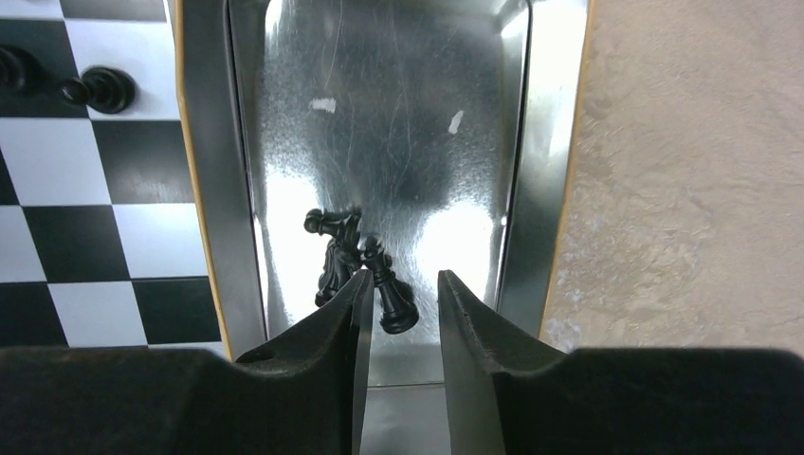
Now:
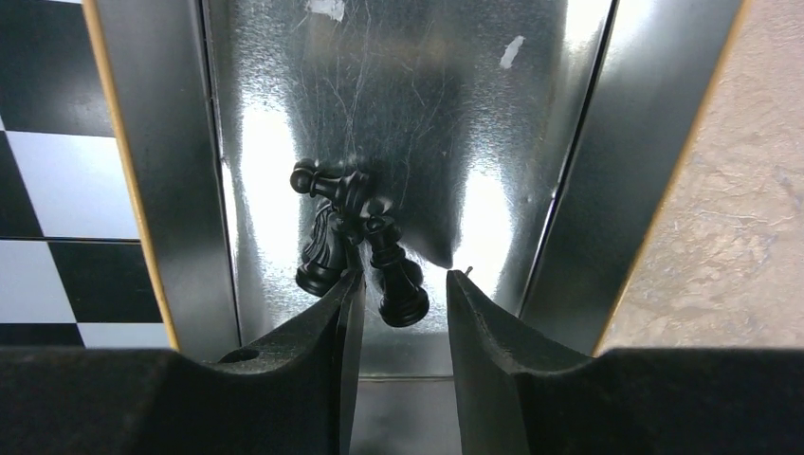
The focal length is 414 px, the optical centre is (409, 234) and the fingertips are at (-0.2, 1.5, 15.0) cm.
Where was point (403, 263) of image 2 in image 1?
[395, 283]
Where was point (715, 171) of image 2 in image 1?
[634, 194]
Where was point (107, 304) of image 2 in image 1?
[171, 329]
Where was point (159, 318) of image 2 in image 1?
[217, 337]
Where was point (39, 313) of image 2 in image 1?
[121, 338]
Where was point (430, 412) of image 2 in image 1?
[427, 416]
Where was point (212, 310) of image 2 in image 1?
[249, 331]
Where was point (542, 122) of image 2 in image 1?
[487, 169]
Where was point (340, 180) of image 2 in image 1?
[340, 222]
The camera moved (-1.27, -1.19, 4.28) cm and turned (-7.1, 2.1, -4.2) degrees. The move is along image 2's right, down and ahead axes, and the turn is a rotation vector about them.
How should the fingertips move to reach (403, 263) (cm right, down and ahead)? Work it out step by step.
Same point in image 1: (395, 283)
Lens distortion: small
With the camera's turn undone = (395, 283) rotated by (7.1, -2.1, 4.2) degrees = (378, 230)
Shift in y = 230 - 263 = -33 px
Pixels from centre = 230 - 234 = -4 px
Depth = (focal length * move down - pixels from centre * move ahead) / shift = (414 * (-1.19) - (-4) * 4.28) / (-33) = (-492.66 - (-17.12)) / (-33) = -475.54 / (-33) = 14.4 cm
Right of the camera = (x - centre x) * depth / focal length = (403 - 409) * 14.4 / 414 = -0.2 cm
Down from the camera = (y - centre y) * depth / focal length = (263 - 234) * 14.4 / 414 = 1.0 cm
Offset = (right, down, depth) - fingertips = (-0.2, 1.0, 14.4) - (-0.2, 1.5, 15.0) = (0.0, -0.5, -0.6) cm
Between the fingers? yes
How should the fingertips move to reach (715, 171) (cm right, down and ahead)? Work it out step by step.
Same point in image 1: (634, 194)
Lens distortion: small
With the camera's turn undone = (634, 194) rotated by (7.1, -2.1, 4.2) degrees = (623, 159)
Shift in x = 623 - 715 = -92 px
Pixels from centre = 623 - 409 = 214 px
Depth = (focal length * move right - pixels from centre * move ahead) / shift = (414 * (-1.27) - 214 * 4.28) / (-92) = (-525.78 - 915.92) / (-92) = -1441.7 / (-92) = 15.7 cm
Right of the camera ≈ 11.8 cm
Down from the camera ≈ -2.4 cm
Offset = (right, down, depth) - fingertips = (11.8, -2.4, 15.7) - (-0.2, 1.5, 15.0) = (12.0, -3.9, 0.7) cm
Between the fingers? no
